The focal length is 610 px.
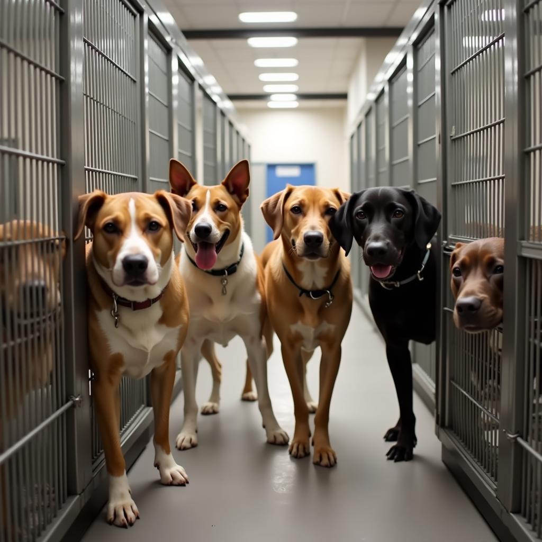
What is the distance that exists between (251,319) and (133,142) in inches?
42.7

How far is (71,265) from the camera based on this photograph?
6.81 feet

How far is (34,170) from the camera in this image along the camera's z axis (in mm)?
1791

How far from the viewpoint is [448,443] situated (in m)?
2.76

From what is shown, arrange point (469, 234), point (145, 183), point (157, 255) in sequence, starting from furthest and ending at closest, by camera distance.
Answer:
point (145, 183), point (469, 234), point (157, 255)

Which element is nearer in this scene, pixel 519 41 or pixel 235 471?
pixel 519 41

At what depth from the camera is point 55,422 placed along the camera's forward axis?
1.99m

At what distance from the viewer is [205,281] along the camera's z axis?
3.05m

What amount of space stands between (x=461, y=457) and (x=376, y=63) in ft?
26.9

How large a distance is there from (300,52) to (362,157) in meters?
3.01

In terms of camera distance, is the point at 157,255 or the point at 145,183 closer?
the point at 157,255

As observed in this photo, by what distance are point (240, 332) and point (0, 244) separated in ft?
5.61

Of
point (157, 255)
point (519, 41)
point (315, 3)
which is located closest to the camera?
point (519, 41)

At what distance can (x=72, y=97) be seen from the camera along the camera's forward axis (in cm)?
204

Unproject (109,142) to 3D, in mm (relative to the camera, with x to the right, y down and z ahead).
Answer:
(-711, -567, 2703)

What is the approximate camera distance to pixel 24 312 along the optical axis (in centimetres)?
172

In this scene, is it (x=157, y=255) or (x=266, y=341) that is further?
(x=266, y=341)

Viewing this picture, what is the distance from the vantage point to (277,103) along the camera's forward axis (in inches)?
579

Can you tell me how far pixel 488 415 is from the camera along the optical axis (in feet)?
7.50

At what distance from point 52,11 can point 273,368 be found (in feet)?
11.0

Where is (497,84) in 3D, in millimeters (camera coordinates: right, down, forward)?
(839, -690, 2279)

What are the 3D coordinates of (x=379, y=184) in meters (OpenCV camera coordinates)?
(1.14, -0.91, 6.48)

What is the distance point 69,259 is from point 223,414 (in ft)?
5.89
